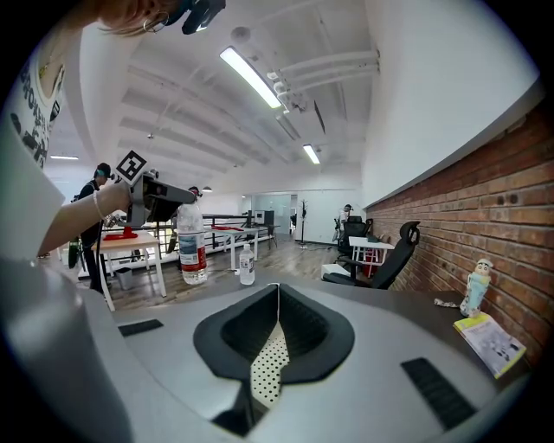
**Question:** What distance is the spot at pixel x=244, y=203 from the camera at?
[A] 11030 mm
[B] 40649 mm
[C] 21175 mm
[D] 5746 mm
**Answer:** D

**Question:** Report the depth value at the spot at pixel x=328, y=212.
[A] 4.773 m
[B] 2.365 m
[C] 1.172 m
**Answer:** A

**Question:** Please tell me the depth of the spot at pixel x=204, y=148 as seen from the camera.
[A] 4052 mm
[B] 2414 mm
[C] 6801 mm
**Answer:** A

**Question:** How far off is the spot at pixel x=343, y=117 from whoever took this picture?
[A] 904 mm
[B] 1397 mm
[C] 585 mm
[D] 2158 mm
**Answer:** D

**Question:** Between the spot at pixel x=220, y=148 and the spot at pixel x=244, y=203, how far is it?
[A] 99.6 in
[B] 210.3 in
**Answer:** A

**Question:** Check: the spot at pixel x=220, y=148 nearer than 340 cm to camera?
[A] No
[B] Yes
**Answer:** A

